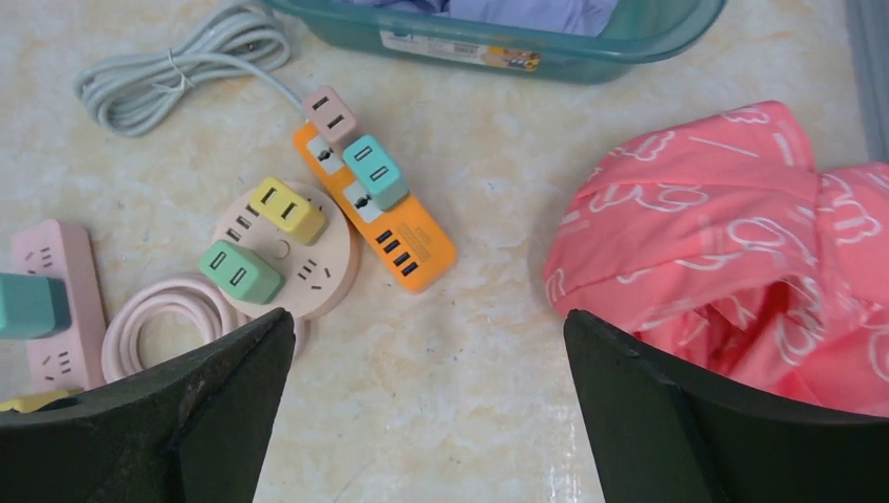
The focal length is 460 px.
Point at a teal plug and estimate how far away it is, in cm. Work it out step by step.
Position in the image: (35, 314)
Opposite edges: (35, 276), (35, 337)
Size in pixels = 337 - 276 = 61 px
Actual size ≈ 4.3 cm
Distance from the camera = focal length × actual size / size in pixels = 460 × 4.3 / 61 = 32.4 cm
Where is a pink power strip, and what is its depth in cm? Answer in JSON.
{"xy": [50, 246], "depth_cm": 34.5}
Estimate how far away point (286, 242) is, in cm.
34.0
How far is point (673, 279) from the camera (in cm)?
25.2
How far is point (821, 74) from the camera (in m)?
0.380
